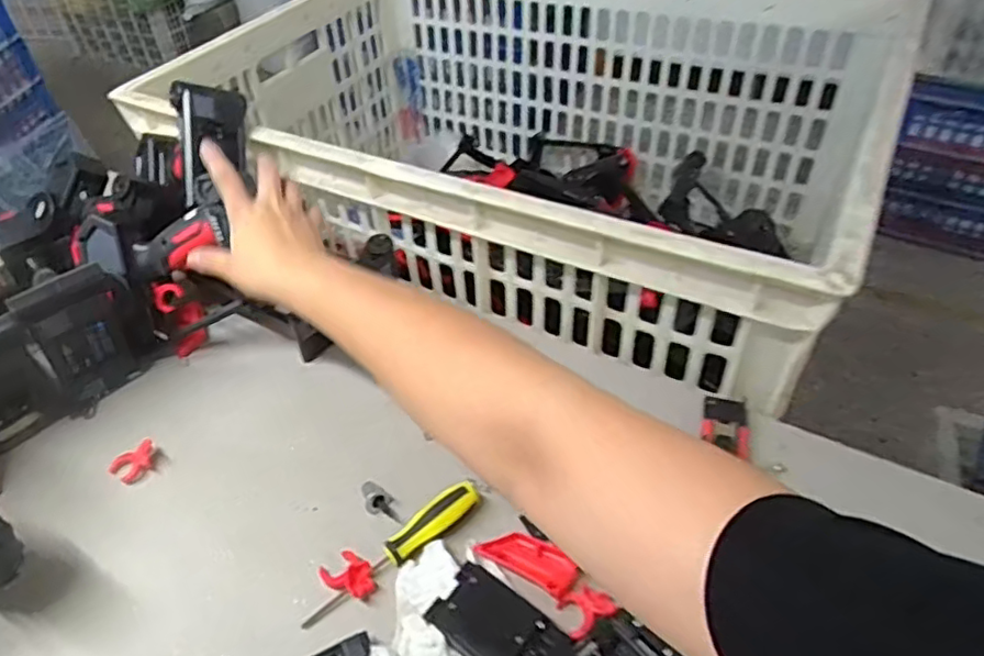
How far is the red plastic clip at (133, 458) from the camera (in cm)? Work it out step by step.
Edge pixels: (110, 474), (155, 444)
Physical span ≈ 4.7 cm
Span in pixels = sqrt((155 - 110)^2 + (474 - 444)^2) = 54 px
Focal length ≈ 660 px
Depth = focal length * physical span / span in pixels = 660 * 4.7 / 54 = 57.4 cm
